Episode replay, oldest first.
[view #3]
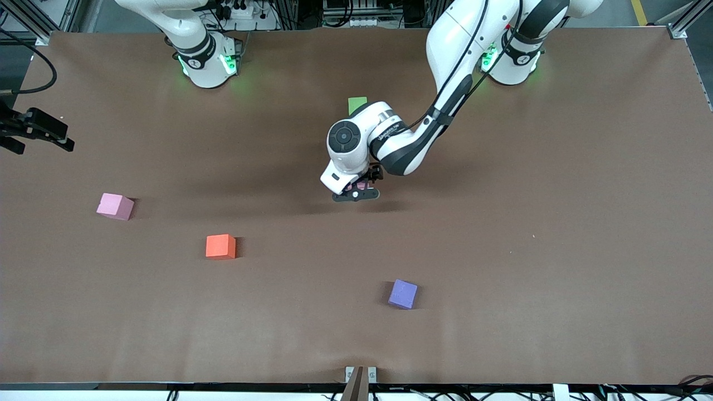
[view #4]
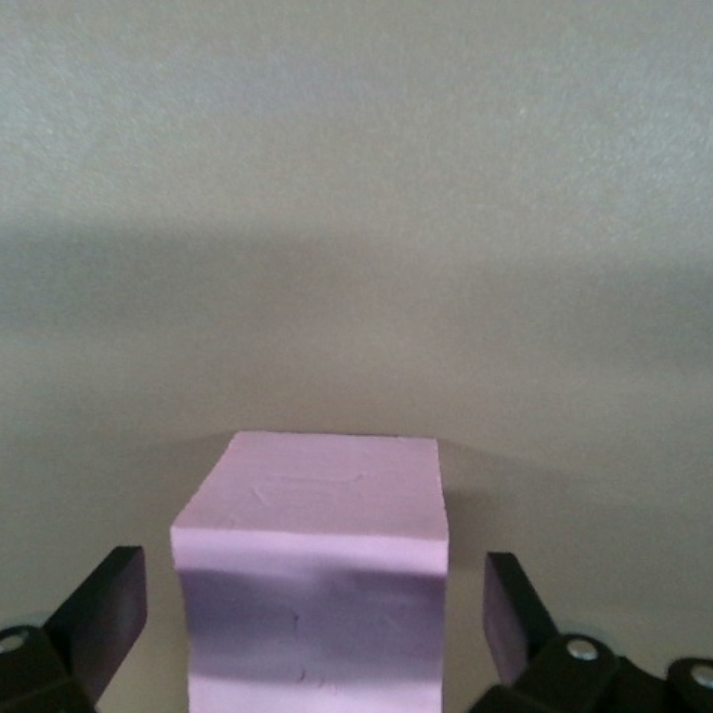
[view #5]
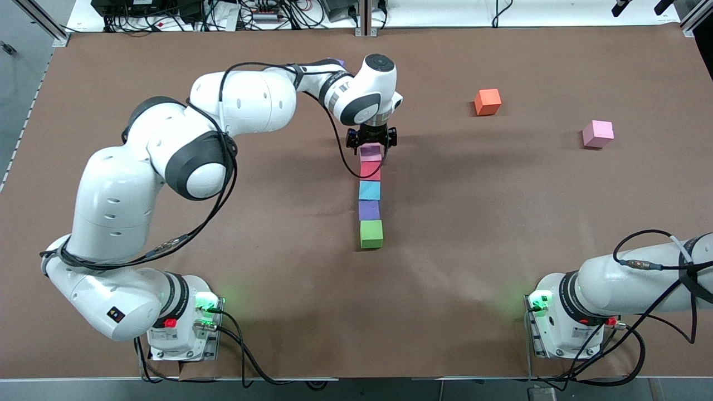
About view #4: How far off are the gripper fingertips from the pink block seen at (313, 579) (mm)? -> 40 mm
